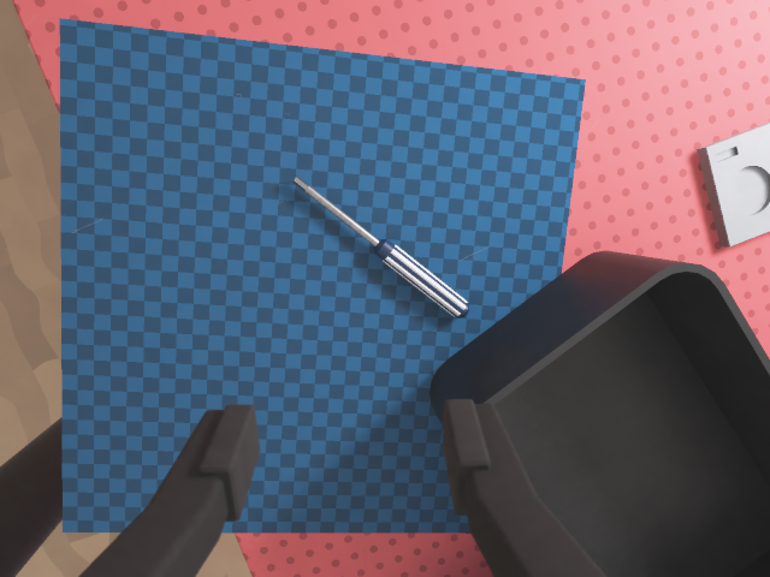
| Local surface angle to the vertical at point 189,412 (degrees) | 90 |
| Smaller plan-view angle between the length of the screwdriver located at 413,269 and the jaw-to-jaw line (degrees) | 40 |
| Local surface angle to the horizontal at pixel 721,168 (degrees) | 1 |
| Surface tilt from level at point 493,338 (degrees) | 90 |
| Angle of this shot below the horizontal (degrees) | 79 |
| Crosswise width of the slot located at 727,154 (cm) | 0.6 |
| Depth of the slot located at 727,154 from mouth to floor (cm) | 0.3 |
